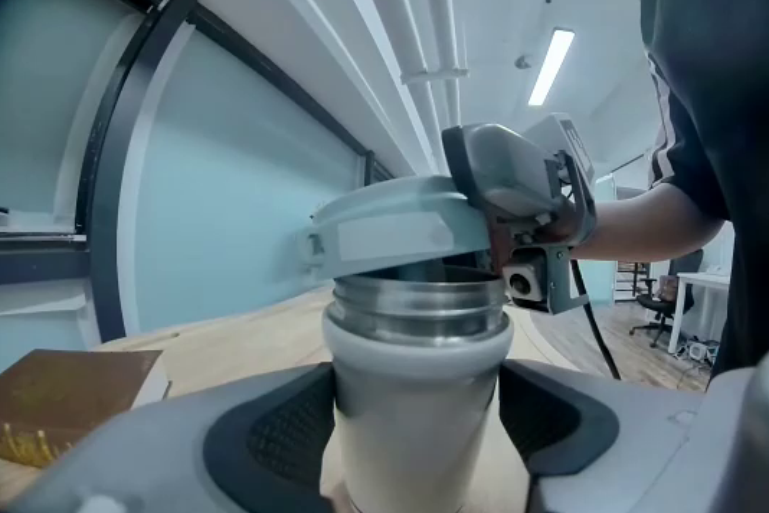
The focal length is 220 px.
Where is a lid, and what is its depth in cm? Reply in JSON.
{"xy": [402, 221], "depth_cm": 7.0}
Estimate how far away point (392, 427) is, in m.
0.069
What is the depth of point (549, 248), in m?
0.148
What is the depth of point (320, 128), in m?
1.242
